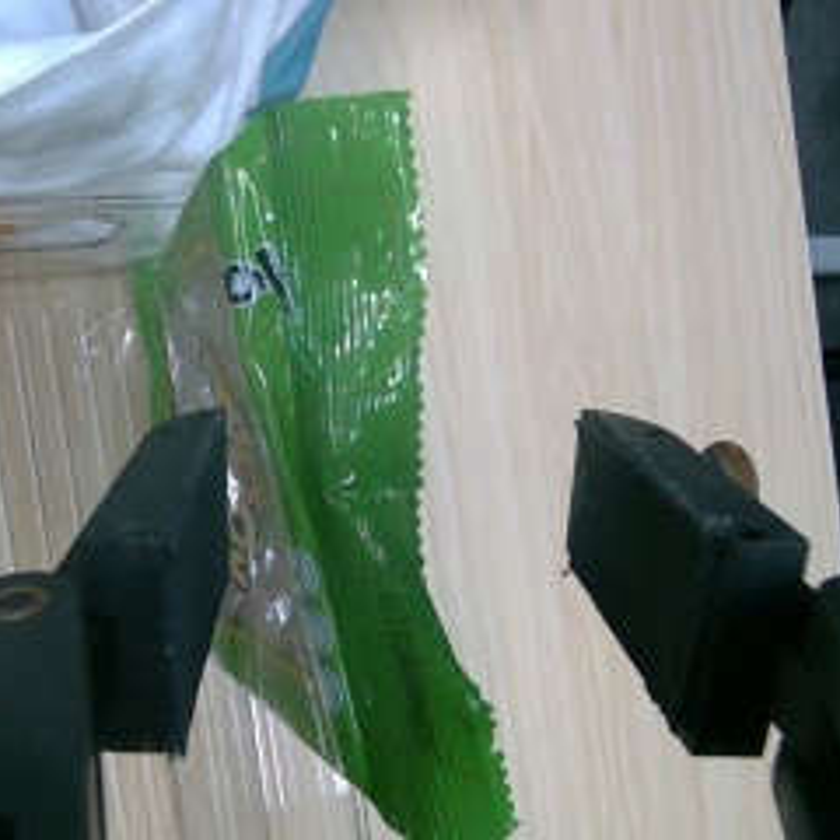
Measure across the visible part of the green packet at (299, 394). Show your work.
True size ~ 10.5 cm
Opposite edges: (259, 122), (359, 786)
Size in the image = sqrt((359 - 259)**2 + (786 - 122)**2) = 671 px
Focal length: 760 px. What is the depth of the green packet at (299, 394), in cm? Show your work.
Depth = focal length * true size / size in the image = 760 * 10.5 / 671 = 11.9 cm
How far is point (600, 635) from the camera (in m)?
0.322
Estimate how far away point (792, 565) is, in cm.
6.7
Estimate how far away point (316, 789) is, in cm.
26.7
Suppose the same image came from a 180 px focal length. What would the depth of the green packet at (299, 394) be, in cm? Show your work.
Depth = focal length * true size / size in the image = 180 * 10.5 / 671 = 2.8 cm
